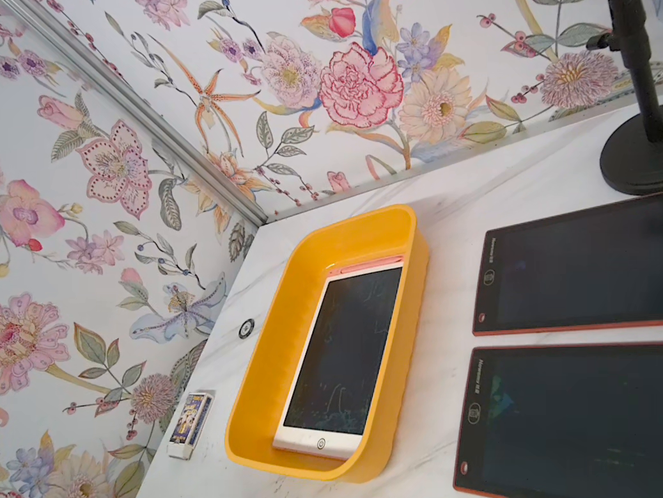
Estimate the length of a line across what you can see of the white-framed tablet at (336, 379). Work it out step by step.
Actual span ~ 27.8 cm
Endpoints: (314, 454), (371, 262)
Span in the image = sqrt((371 - 314)**2 + (454 - 262)**2) = 200 px
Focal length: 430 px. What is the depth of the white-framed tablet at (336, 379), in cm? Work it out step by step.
Depth = focal length * actual span / span in the image = 430 * 27.8 / 200 = 59.8 cm
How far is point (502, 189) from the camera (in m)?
0.591
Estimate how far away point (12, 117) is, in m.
0.727
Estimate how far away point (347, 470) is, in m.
0.429
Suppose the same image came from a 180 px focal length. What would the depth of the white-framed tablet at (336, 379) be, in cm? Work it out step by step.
Depth = focal length * actual span / span in the image = 180 * 27.8 / 200 = 25.0 cm
